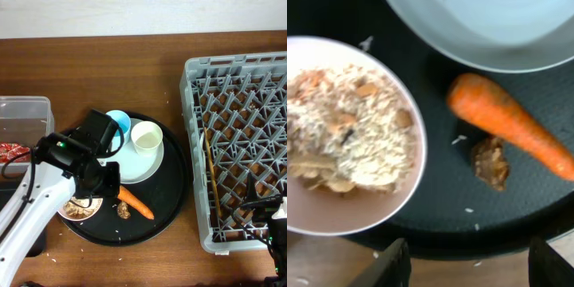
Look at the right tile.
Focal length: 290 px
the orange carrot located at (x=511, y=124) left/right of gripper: right
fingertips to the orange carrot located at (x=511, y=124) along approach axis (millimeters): 114
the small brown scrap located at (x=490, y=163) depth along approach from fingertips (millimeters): 119
